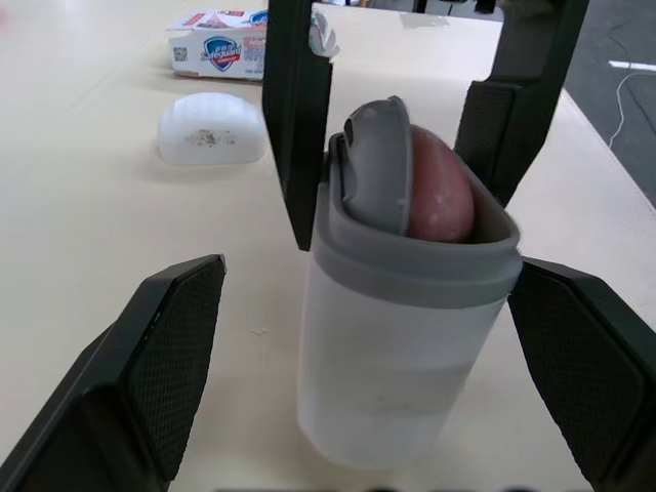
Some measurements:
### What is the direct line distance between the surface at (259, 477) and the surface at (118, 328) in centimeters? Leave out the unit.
6.7

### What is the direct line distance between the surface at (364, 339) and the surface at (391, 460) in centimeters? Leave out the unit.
4.5

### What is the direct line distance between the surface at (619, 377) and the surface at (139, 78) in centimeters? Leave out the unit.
38.9

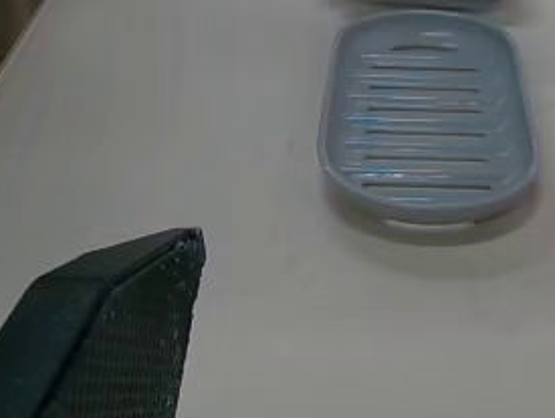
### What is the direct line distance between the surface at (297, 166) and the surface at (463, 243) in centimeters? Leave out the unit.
4.8

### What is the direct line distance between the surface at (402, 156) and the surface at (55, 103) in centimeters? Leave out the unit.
10.3

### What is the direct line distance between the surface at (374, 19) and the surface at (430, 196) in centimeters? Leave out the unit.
8.5

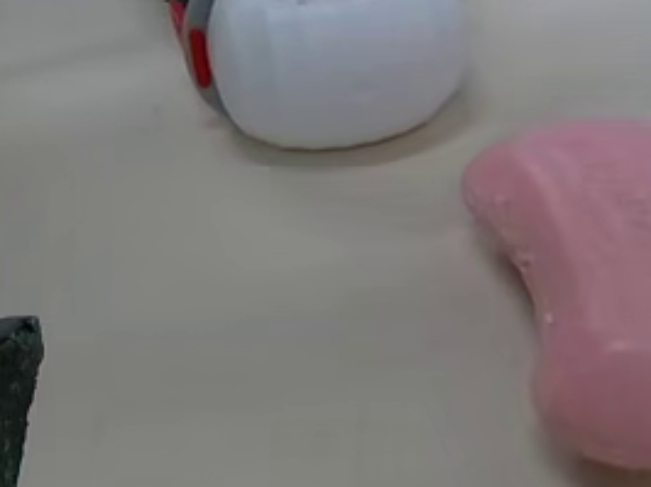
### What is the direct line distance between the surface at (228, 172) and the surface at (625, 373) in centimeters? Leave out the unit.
12.0

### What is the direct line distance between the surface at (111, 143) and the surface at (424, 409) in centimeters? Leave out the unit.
12.4

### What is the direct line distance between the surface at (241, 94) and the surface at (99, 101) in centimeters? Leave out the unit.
5.3

